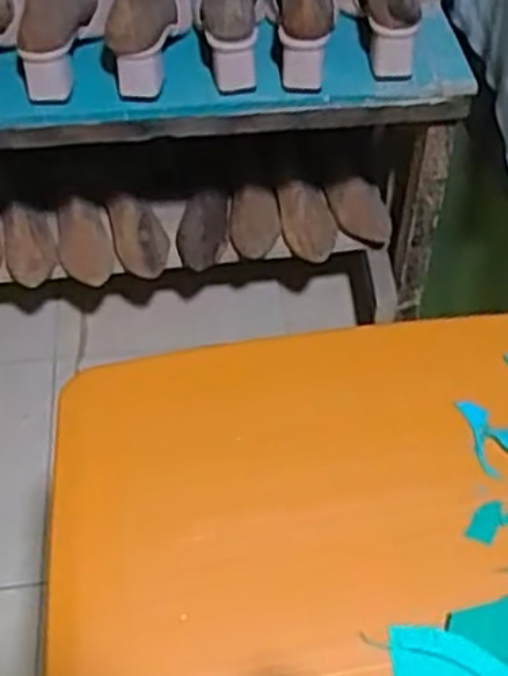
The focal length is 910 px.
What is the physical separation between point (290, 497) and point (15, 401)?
0.952 meters

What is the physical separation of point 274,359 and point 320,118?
51.3 cm

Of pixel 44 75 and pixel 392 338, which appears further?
pixel 44 75

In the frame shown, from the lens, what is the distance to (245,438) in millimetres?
595

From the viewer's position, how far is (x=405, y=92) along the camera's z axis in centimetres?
105.3

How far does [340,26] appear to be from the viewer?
1113 millimetres

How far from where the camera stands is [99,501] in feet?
1.798

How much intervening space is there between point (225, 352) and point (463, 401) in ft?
0.554

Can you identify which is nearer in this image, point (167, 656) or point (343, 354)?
point (167, 656)

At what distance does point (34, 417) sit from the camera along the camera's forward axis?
57.49 inches

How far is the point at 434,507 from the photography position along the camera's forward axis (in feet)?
1.934

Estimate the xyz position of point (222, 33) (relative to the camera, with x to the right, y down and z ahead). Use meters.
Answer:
(-0.034, -0.335, 0.984)

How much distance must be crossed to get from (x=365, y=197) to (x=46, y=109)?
1.913 feet

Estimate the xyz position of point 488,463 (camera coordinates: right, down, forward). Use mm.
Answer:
(156, 83, 611)

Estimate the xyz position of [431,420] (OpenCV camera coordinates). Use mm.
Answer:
(121, 56, 623)

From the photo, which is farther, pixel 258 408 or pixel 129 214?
pixel 129 214

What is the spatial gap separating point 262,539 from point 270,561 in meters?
0.014

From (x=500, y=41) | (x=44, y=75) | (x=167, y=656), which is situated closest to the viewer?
(x=167, y=656)

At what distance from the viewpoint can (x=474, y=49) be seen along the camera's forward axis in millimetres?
1193

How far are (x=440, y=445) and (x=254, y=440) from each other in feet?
0.416

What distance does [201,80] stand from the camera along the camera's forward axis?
1015mm

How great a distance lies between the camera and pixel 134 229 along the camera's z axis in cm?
133.5

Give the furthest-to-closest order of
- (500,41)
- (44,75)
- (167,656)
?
1. (500,41)
2. (44,75)
3. (167,656)
